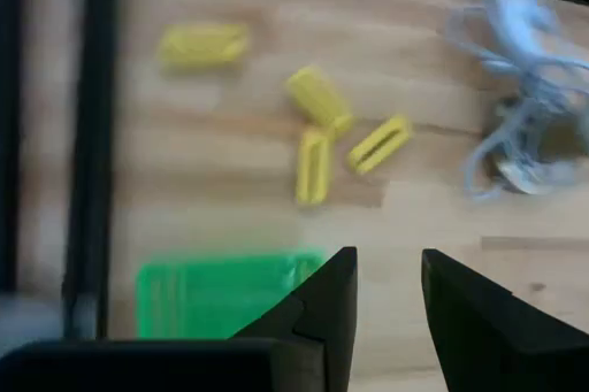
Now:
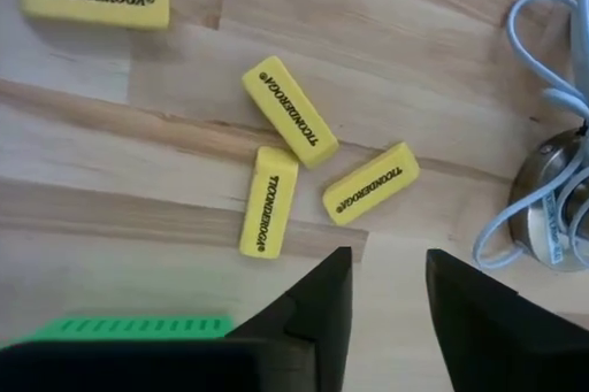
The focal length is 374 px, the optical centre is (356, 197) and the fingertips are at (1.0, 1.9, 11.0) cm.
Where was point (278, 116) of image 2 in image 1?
[311, 104]
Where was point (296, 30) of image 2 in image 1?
[315, 52]
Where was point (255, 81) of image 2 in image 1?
[295, 83]
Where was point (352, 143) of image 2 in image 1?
[362, 118]
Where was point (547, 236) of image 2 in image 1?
[516, 167]
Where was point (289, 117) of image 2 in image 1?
[318, 103]
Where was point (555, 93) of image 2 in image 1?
[489, 63]
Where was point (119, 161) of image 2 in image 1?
[213, 148]
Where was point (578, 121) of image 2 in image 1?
[517, 86]
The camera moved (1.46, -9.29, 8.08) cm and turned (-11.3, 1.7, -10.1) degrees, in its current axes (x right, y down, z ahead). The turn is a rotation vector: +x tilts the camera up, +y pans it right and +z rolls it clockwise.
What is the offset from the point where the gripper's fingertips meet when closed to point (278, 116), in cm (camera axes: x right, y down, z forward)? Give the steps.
In image 1: (311, 104)
Lens distortion: small
Without the rotation = (311, 104) rotated by (11.3, -1.7, 10.1) degrees = (321, 12)
Parallax in y = 12 - 116 = -104 px
Pixels from centre = 12 - 197 = -185 px
Depth = (focal length * move down - pixels from centre * move ahead) / parallax = (374 * (-9.29) - (-185) * 8.08) / (-104) = (-3474.46 - (-1494.8)) / (-104) = -1979.66 / (-104) = 19.0 cm
Right of the camera = (x - centre x) * depth / focal length = (278 - 356) * 19.0 / 374 = -4.0 cm
Down from the camera = (y - centre y) * depth / focal length = (116 - 197) * 19.0 / 374 = -4.1 cm
Offset = (right, down, depth) - fingertips = (-4.0, -4.1, 19.0) - (1.0, 1.9, 11.0) = (-5.0, -6.0, 8.0) cm
Between the fingers? no
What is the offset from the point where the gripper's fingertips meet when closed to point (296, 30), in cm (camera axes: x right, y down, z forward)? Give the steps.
In image 1: (315, 52)
Lens distortion: small
Without the rotation = (315, 52) rotated by (11.3, -1.7, 10.1) degrees = (335, -48)
Parallax in y = -48 - 30 = -78 px
Pixels from centre = -48 - 197 = -245 px
Depth = (focal length * move down - pixels from centre * move ahead) / parallax = (374 * (-9.29) - (-245) * 8.08) / (-78) = (-3474.46 - (-1979.6)) / (-78) = -1494.86 / (-78) = 19.2 cm
Right of the camera = (x - centre x) * depth / focal length = (296 - 356) * 19.2 / 374 = -3.1 cm
Down from the camera = (y - centre y) * depth / focal length = (30 - 197) * 19.2 / 374 = -8.6 cm
Offset = (right, down, depth) - fingertips = (-3.1, -8.6, 19.2) - (1.0, 1.9, 11.0) = (-4.1, -10.5, 8.2) cm
Between the fingers? no
